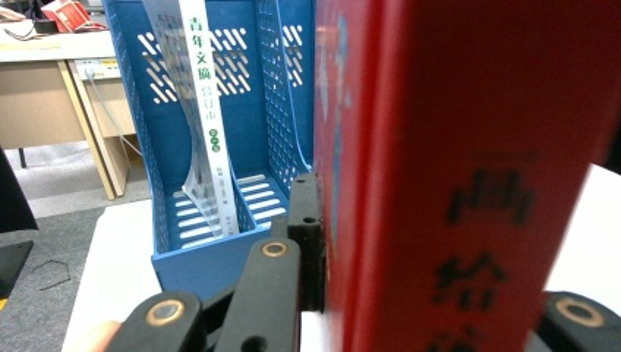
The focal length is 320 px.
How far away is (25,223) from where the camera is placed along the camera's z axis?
1.179 metres

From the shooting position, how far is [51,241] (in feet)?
4.348

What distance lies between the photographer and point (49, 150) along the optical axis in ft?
6.729

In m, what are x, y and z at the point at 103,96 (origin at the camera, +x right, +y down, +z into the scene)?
(-0.901, -0.350, 1.373)

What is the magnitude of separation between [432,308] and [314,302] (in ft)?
0.182

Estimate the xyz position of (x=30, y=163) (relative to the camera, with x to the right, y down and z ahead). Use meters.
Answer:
(-1.693, -0.078, 1.904)

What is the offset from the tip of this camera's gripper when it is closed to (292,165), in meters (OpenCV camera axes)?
(-0.033, -0.022, 0.302)

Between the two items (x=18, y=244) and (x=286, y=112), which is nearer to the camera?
(x=286, y=112)

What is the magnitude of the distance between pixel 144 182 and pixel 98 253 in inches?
59.06

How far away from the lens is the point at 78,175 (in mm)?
1803

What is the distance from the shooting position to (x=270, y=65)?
40.8cm

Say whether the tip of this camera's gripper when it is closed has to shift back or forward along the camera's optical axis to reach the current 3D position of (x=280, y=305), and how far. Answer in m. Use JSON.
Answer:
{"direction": "back", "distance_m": 0.051}

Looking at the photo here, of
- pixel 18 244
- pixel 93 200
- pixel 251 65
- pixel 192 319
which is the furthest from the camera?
pixel 93 200

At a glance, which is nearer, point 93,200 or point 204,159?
point 204,159

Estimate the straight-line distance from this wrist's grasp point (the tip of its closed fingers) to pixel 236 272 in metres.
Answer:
0.190

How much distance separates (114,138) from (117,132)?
0.551 ft

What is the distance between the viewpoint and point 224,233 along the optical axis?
0.317 m

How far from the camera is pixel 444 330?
0.157ft

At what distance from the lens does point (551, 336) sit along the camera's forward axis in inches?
2.39

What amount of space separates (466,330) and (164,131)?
46.1 centimetres

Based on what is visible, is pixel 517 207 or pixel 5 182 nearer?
pixel 517 207

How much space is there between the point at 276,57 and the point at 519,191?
0.378 metres

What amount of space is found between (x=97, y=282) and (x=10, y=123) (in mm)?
1427

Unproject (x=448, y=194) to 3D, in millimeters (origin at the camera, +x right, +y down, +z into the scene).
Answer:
(18, 2, 40)

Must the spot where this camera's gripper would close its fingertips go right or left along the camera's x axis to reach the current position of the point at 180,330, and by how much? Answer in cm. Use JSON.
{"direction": "left", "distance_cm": 3.3}

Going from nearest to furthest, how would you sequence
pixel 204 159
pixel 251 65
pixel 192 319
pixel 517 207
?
pixel 517 207 → pixel 192 319 → pixel 204 159 → pixel 251 65

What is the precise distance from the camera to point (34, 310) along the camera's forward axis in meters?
1.045
